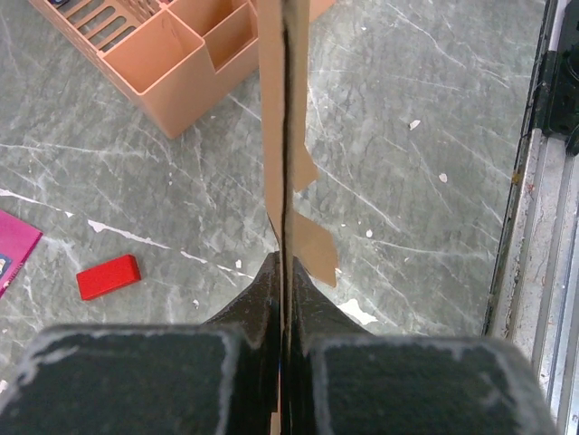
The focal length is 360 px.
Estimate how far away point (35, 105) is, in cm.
43.0
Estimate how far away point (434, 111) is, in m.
0.414
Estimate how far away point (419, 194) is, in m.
0.388
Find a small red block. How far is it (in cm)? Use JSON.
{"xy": [119, 272], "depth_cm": 36.0}
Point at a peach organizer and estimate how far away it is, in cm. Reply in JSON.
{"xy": [175, 53], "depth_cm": 39.4}
